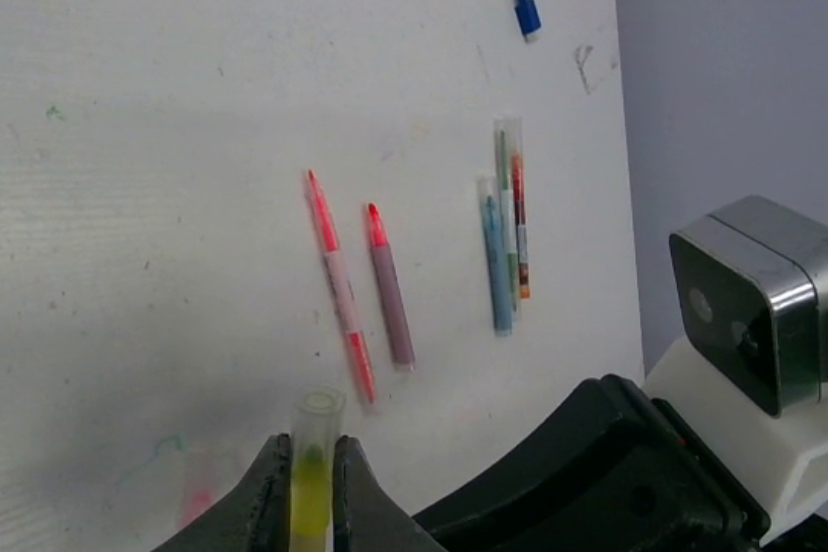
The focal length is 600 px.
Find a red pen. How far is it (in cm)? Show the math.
Location: (336, 271)
Endpoints: (309, 170), (371, 402)
Size in pixels = sqrt((371 - 309)^2 + (402 - 170)^2) = 240 px
Physical size ≈ 13.8 cm
Depth = focal length * physical size / size in pixels = 600 * 13.8 / 240 = 34.5 cm
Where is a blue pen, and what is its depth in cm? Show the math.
Location: (500, 279)
Endpoints: (487, 177), (505, 335)
Size in pixels = sqrt((505 - 487)^2 + (335 - 177)^2) = 159 px
Physical size ≈ 12.0 cm
Depth = focal length * physical size / size in pixels = 600 * 12.0 / 159 = 45.3 cm
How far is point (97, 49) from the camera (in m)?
0.246
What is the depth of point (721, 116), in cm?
60.0
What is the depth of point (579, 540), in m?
0.150
